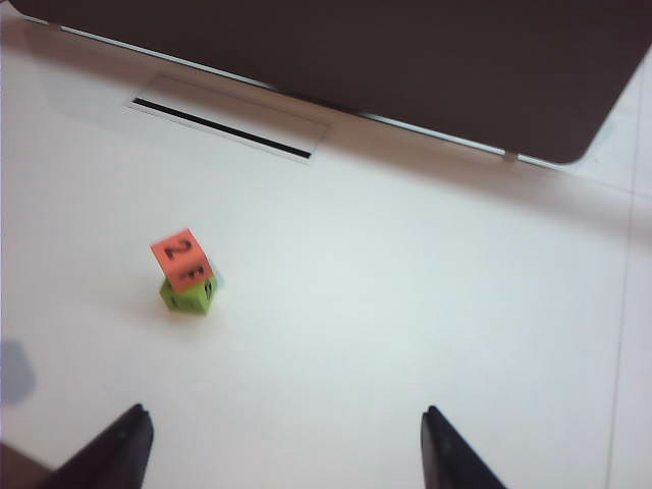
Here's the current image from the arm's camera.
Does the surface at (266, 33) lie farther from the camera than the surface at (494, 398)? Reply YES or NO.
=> YES.
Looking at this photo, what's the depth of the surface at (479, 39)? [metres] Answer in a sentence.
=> I'd estimate 0.656 m.
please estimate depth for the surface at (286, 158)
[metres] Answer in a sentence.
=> It's 0.807 m away.
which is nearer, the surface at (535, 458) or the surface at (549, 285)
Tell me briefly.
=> The surface at (535, 458), I think.
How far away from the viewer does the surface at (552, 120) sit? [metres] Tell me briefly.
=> Approximately 0.711 m.
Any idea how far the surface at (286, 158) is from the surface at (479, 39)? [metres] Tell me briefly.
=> Estimated: 0.353 m.
